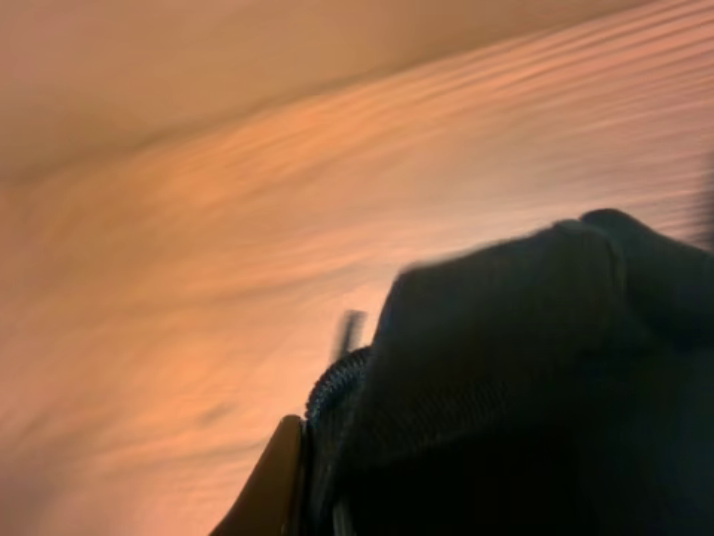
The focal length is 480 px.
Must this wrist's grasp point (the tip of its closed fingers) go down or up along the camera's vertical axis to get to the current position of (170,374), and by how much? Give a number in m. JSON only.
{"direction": "down", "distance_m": 0.053}

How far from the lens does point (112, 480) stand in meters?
0.376

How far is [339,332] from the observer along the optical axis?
35.1 cm

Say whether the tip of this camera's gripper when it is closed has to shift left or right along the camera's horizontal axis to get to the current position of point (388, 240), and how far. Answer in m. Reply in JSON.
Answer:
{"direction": "right", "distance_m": 0.031}

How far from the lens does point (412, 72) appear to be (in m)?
0.383

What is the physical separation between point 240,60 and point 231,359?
22.8cm

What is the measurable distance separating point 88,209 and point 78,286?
0.077 meters

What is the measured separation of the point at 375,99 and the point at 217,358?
0.241 meters

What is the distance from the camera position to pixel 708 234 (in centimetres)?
29.9

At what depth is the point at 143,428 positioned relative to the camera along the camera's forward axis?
378 mm

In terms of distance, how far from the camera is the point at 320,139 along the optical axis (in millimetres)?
393

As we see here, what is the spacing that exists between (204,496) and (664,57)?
17.41 inches

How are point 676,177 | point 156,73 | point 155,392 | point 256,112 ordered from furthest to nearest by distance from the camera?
point 256,112
point 155,392
point 156,73
point 676,177

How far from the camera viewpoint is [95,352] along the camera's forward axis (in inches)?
16.07

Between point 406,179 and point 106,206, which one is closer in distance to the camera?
point 406,179

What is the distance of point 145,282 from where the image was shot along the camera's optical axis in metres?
0.410

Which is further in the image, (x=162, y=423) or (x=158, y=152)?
(x=158, y=152)

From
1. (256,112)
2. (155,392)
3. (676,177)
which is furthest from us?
(256,112)

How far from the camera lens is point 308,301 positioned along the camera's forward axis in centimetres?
36.4

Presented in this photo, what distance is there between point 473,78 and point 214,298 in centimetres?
26.4

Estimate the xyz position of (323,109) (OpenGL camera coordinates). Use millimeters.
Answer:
(-28, 132, -399)

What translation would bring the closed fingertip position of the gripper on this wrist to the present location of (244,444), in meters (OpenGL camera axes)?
(-0.075, -0.096, -0.257)

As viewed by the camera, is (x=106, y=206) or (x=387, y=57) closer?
(x=387, y=57)

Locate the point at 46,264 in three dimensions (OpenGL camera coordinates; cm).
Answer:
(-30.6, 0.4, -44.9)

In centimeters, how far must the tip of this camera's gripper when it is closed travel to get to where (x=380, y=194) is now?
28.9

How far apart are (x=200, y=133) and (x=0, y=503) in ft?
1.237

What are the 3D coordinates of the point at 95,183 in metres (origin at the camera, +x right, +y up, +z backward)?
(-0.258, 0.083, -0.454)
